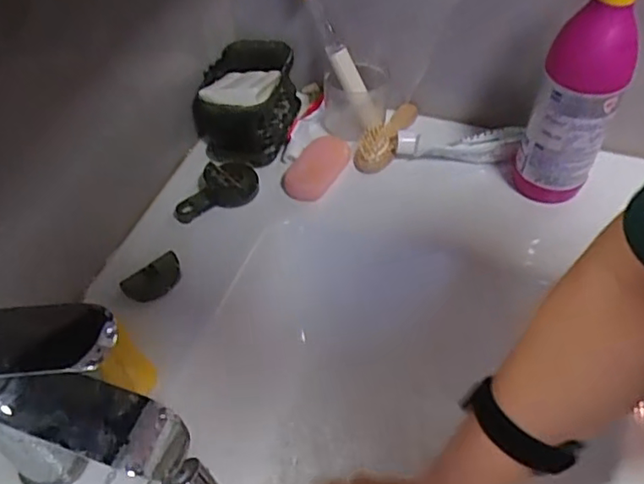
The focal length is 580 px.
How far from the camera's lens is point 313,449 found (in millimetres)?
559

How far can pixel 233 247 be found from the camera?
582 mm

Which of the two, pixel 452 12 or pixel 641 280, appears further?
pixel 452 12

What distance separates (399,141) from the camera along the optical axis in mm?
630

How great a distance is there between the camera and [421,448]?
20.60 inches

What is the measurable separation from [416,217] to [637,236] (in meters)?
0.321

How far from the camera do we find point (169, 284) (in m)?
0.544

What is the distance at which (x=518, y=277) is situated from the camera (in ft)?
1.789

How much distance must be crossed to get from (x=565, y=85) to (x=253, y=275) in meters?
0.328

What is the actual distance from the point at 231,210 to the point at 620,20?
1.272 ft

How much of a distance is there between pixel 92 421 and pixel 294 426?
26.8 cm

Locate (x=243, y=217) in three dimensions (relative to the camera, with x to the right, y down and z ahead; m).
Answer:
(-0.080, -0.025, 0.600)

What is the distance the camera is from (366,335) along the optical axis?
1.870ft

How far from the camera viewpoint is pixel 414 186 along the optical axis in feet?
2.109

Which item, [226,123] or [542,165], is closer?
[542,165]

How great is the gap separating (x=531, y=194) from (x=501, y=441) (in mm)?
319

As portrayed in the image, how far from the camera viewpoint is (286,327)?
563 mm

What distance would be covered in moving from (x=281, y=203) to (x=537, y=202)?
270 millimetres

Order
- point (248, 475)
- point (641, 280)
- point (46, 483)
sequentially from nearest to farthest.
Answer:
point (641, 280) < point (46, 483) < point (248, 475)

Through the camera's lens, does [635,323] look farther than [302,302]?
No

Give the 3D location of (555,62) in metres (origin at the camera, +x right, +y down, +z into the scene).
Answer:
(0.194, -0.149, 0.485)

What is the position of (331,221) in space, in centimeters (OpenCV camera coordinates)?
(1.0, -2.2, 60.9)

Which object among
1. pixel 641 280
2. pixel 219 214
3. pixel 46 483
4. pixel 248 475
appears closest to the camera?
pixel 641 280
